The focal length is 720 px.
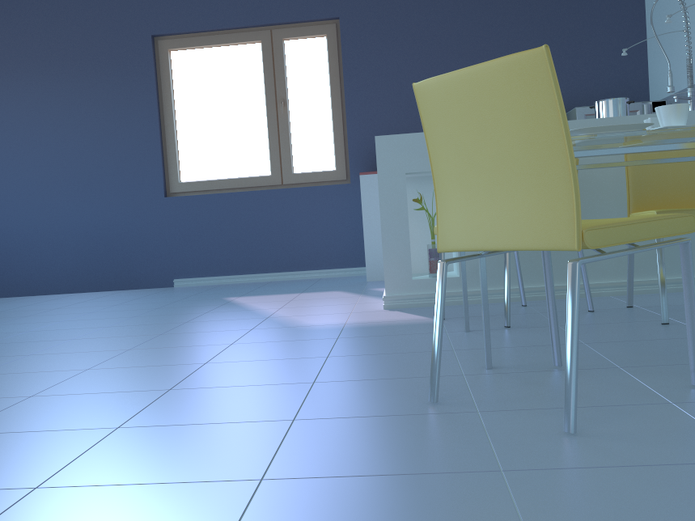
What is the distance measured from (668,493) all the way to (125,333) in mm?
2512

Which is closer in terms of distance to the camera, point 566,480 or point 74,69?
point 566,480

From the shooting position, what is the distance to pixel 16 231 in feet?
18.8

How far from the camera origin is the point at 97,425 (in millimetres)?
1594

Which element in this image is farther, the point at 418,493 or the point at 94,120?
the point at 94,120

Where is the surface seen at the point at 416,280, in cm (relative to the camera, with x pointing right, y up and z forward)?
(32, -9, 332)

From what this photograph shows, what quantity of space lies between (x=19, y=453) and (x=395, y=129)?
14.4 feet

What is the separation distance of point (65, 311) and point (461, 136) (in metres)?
3.44

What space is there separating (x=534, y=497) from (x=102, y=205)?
17.1 ft

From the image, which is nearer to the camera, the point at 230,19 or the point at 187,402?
the point at 187,402

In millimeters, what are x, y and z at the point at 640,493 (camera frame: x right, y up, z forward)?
(414, -330, 1020)

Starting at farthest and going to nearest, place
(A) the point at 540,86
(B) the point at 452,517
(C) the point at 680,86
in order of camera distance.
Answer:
(C) the point at 680,86
(A) the point at 540,86
(B) the point at 452,517

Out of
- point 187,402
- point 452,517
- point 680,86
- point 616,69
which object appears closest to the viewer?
point 452,517

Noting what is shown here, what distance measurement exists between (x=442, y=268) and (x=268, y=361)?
2.76ft

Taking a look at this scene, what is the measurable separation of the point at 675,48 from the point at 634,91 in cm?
56

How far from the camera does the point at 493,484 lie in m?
1.09

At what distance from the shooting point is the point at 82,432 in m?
1.54

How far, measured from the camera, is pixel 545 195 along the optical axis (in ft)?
4.41

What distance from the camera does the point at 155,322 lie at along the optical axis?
3.43 meters

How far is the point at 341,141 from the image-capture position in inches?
218

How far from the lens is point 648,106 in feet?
16.2

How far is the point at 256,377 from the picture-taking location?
1993mm

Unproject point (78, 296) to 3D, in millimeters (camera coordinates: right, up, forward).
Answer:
(-2035, -272, 5392)
